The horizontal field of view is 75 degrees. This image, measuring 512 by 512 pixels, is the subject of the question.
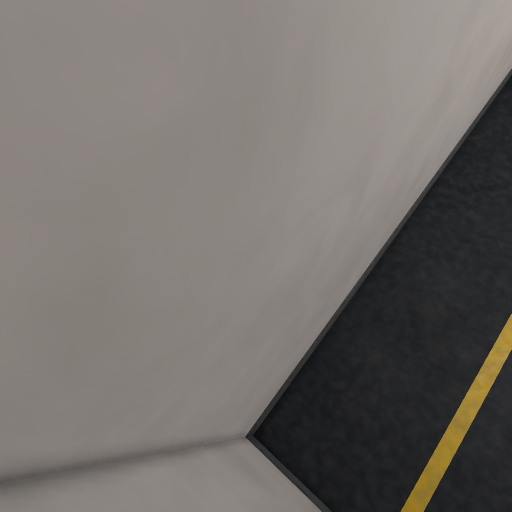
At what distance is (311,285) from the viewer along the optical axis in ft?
3.32

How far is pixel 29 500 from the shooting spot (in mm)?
379

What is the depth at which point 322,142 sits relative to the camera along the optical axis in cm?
55.9

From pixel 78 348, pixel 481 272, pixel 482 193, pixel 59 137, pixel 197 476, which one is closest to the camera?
pixel 59 137

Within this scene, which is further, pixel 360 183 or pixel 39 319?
pixel 360 183

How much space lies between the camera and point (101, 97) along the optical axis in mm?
240

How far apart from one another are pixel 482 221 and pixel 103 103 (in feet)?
6.96

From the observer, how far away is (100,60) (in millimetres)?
226

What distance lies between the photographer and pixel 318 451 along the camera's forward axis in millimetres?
1521

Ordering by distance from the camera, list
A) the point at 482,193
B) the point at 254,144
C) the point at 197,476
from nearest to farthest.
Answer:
the point at 254,144 → the point at 197,476 → the point at 482,193

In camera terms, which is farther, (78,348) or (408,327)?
(408,327)

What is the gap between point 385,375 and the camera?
1608 mm

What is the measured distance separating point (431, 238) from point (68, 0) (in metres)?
2.00

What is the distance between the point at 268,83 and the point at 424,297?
1.66 metres

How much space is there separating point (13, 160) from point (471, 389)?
185.4 centimetres

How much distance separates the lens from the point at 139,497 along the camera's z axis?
53.5 centimetres

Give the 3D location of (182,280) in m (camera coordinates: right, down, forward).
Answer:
(-0.098, 0.033, 0.445)

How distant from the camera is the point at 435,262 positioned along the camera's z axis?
1.80 meters

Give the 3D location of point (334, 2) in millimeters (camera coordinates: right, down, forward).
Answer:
(92, -296, 390)

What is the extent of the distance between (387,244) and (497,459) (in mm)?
1045

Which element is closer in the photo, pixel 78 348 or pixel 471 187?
pixel 78 348

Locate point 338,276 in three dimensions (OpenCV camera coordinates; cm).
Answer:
(31.4, 7.8, 126.9)

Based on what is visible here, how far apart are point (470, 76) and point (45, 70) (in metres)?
1.51
